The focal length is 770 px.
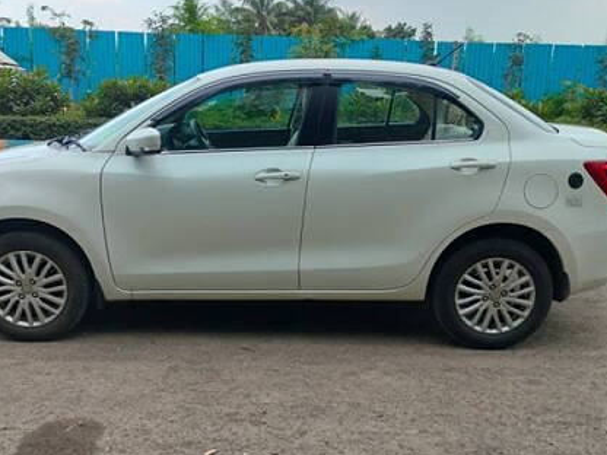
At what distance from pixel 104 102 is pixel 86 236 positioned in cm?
1259

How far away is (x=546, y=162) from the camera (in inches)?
170

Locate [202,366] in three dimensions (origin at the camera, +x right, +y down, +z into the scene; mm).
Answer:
(-541, 743, 4040)

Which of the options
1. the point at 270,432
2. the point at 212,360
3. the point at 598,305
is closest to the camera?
the point at 270,432

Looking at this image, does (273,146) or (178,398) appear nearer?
(178,398)

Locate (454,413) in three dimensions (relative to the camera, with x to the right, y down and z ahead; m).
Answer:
(0.70, 0.87, 3.58)

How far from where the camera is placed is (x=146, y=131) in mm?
4165

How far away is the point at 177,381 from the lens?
151 inches

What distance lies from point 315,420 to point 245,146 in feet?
5.85

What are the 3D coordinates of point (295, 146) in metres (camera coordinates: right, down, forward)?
(-0.05, -0.46, 4.35)

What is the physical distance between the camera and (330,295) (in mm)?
4381

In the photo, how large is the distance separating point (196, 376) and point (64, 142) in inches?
67.6

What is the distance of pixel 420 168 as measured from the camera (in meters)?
4.29

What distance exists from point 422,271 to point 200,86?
1.65m

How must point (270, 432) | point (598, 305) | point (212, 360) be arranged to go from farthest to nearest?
point (598, 305) → point (212, 360) → point (270, 432)

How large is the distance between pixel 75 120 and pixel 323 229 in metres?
11.7

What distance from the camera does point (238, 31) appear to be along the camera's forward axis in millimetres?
35879

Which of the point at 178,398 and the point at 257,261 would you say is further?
the point at 257,261

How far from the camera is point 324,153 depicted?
4310 millimetres

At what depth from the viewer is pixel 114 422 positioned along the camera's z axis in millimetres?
3353

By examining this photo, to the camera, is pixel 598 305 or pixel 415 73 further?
pixel 598 305

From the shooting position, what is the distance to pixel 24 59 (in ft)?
75.5

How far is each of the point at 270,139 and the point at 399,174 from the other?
79cm
